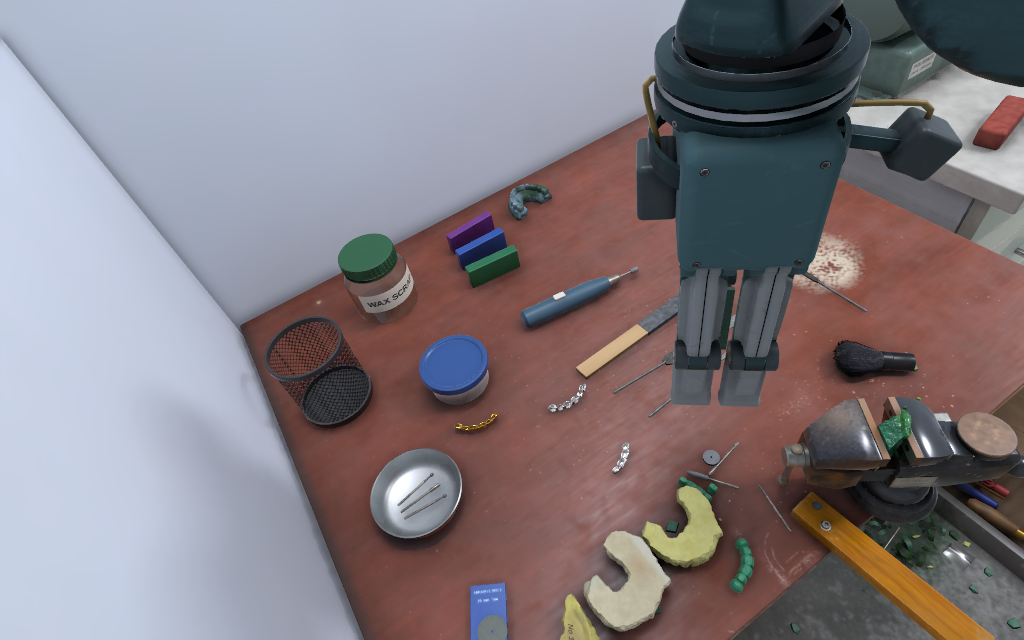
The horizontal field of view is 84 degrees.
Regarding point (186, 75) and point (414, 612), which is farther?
point (186, 75)

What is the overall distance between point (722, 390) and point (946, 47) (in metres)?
0.273

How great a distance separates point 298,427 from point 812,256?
0.550 meters

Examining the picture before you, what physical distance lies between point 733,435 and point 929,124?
345 mm

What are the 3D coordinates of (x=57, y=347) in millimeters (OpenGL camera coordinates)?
(-223, -14, -278)

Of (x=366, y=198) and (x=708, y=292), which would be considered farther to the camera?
(x=366, y=198)

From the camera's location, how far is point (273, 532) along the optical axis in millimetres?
432

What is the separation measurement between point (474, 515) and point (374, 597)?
11.1 centimetres

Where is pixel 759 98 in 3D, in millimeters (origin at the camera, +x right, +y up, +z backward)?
(100, 90, -230)

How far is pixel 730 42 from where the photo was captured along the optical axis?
0.226 m

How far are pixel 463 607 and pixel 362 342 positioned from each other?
1.126 ft

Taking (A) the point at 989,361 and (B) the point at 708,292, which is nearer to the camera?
(B) the point at 708,292

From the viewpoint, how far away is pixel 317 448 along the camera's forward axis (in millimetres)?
614

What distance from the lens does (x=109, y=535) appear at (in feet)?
0.761

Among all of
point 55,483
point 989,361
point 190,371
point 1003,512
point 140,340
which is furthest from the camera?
point 1003,512

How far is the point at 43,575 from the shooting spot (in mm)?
185

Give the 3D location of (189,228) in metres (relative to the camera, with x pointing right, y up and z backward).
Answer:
(-0.376, 0.107, -0.660)

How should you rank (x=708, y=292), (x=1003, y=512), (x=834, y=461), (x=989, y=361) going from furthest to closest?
(x=1003, y=512), (x=989, y=361), (x=834, y=461), (x=708, y=292)

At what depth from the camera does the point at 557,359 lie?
64.1 cm

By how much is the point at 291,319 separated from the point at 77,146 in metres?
0.302

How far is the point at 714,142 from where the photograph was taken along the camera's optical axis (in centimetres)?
24.6

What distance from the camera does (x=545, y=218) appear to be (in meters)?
0.807

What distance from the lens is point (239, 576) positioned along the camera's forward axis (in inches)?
12.95
